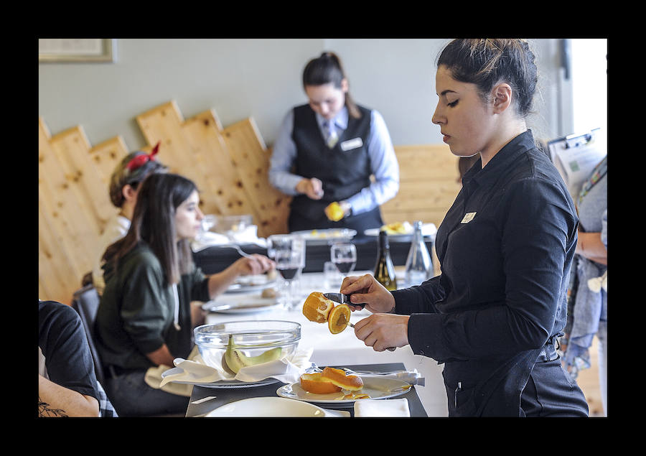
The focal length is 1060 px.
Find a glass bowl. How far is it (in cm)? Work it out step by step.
Position in the image: (247, 340)
Endpoints: (196, 342), (299, 338)
Apparent size = √((299 - 196)² + (342 - 338)²) = 103 px
Physical size ≈ 21.1 cm
Depth = focal length × physical size / apparent size = 1060 × 21.1 / 103 = 217.1 cm
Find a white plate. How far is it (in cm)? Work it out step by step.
Position in the image: (336, 398)
Endpoints: (280, 396), (410, 387)
Apparent size = √((410 - 280)² + (396 - 387)²) = 130 px
Physical size ≈ 25.2 cm
Depth = focal length × physical size / apparent size = 1060 × 25.2 / 130 = 205.5 cm
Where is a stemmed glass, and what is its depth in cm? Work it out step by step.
Position in the image: (287, 263)
Endpoints: (286, 235), (291, 309)
Apparent size = √((291 - 286)² + (309 - 235)²) = 74 px
Physical size ≈ 22.5 cm
Depth = focal length × physical size / apparent size = 1060 × 22.5 / 74 = 322.3 cm
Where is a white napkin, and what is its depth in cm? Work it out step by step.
Position in the image: (244, 374)
Endpoints: (162, 378), (310, 365)
Apparent size = √((310 - 162)² + (378 - 365)²) = 149 px
Physical size ≈ 29.6 cm
Depth = focal length × physical size / apparent size = 1060 × 29.6 / 149 = 210.6 cm
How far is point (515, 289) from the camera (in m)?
1.851
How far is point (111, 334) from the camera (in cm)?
323.6
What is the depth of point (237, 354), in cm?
211.7
